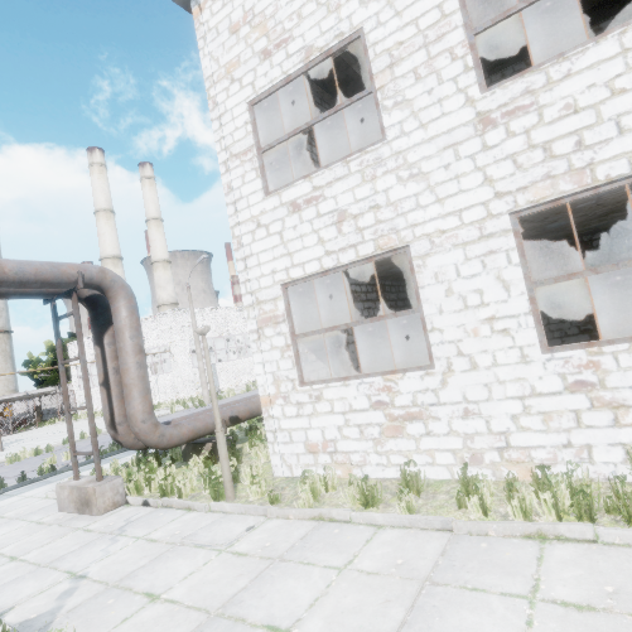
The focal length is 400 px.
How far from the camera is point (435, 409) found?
656cm

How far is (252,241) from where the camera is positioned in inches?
344

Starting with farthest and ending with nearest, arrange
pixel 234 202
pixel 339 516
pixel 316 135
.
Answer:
pixel 316 135 > pixel 234 202 > pixel 339 516

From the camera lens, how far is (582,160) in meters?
5.18

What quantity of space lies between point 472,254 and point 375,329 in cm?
713

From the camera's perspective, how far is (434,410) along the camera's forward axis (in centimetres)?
657

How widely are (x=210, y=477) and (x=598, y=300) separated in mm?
12751

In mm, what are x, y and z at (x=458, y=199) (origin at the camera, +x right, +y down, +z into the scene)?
(2257, -1826, 6166)

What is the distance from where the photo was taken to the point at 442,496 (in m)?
5.93

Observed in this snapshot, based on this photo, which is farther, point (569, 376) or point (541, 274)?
point (541, 274)

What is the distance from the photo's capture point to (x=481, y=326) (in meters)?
6.07

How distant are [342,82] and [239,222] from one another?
778 cm

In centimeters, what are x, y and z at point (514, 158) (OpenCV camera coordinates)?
(291, -231, 567)

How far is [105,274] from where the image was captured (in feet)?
31.7

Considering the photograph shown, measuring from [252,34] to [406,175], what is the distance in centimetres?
489

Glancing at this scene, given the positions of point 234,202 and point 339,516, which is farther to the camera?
point 234,202

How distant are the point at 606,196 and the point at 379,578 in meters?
8.25

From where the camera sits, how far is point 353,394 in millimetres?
7457

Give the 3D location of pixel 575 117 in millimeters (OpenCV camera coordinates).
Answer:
(3545, -2695, 5197)

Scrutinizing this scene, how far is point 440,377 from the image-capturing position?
6483 millimetres

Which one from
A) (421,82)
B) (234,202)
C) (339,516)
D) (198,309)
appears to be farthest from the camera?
(198,309)

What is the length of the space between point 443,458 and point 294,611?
3.39 m
